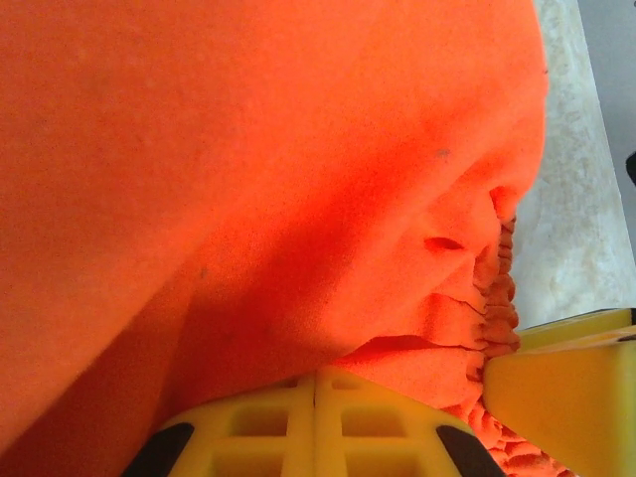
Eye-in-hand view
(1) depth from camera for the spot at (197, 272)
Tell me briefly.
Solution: It's about 2.7 inches away.
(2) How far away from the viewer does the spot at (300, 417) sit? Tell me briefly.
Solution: It's about 2.6 inches away.
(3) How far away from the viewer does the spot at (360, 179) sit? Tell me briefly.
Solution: About 3.1 inches.
